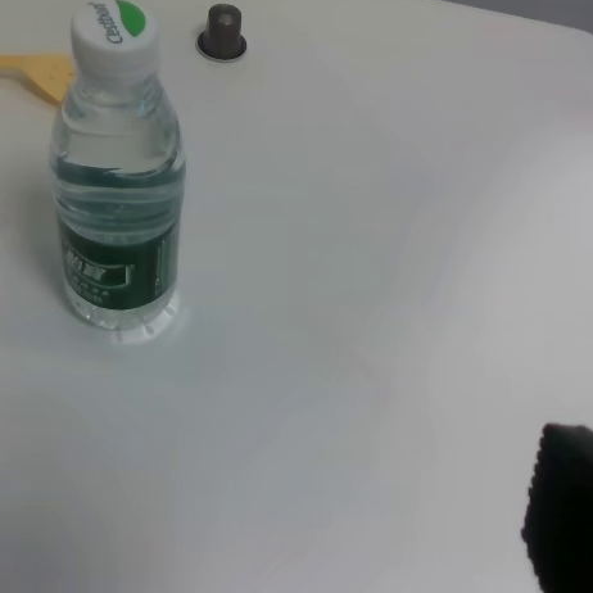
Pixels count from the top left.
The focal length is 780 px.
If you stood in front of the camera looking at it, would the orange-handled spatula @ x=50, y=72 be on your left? No.
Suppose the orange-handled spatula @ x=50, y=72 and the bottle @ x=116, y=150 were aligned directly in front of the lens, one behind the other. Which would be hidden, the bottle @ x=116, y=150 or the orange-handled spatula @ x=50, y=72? The orange-handled spatula.
